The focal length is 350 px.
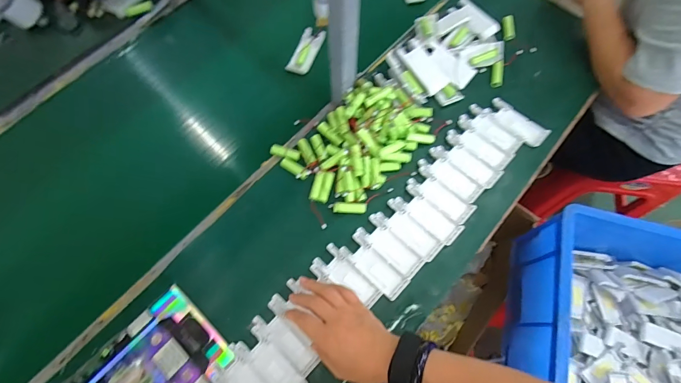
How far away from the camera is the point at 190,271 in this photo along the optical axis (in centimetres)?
53.5

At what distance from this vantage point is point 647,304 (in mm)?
704

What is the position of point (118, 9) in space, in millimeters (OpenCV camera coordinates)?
(-453, -371, 722)

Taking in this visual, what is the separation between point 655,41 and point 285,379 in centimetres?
74.1

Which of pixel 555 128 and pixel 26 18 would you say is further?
pixel 26 18

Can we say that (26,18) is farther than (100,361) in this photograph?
Yes

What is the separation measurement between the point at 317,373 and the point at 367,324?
0.389 feet

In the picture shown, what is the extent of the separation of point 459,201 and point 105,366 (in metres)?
0.568

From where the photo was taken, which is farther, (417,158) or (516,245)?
(516,245)

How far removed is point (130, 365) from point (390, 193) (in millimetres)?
449

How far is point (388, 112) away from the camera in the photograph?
580 millimetres

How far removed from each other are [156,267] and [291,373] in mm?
268

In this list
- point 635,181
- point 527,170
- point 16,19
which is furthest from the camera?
point 635,181

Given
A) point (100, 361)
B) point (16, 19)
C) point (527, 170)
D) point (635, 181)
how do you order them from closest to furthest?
point (100, 361) → point (527, 170) → point (16, 19) → point (635, 181)

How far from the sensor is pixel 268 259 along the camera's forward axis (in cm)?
53.1

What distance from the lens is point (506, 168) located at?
0.579 metres

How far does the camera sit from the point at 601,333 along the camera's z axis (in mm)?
730

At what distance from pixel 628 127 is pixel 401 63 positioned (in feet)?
1.742

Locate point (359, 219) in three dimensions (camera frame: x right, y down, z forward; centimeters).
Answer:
(3.0, 4.3, 55.2)

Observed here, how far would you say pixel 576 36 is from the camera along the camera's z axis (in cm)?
71.8

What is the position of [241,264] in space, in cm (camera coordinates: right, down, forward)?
(-14.9, 10.9, 53.0)

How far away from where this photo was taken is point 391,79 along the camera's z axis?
2.103 feet

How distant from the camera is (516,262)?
0.794 metres
